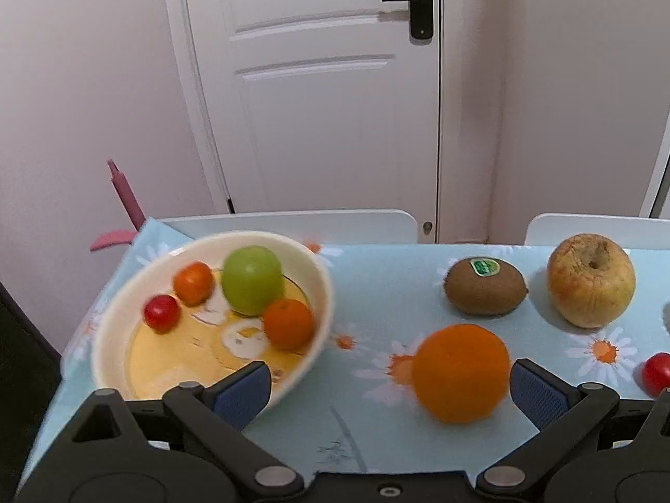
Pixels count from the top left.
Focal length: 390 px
Tell me the width of the kiwi in the real world. [m] Number only.

0.045

Camera distance of the white door (m)? Number only.

1.029

The kiwi — depth (m)? Number only.

0.279

Estimate the real-world distance between the big yellow apple located at (591, 280) and the cherry tomato located at (162, 313). [m] Number only.

0.328

How distant is the cream bowl located at (110, 327) from the green apple located at (253, 279) (m)? Number only.

0.135

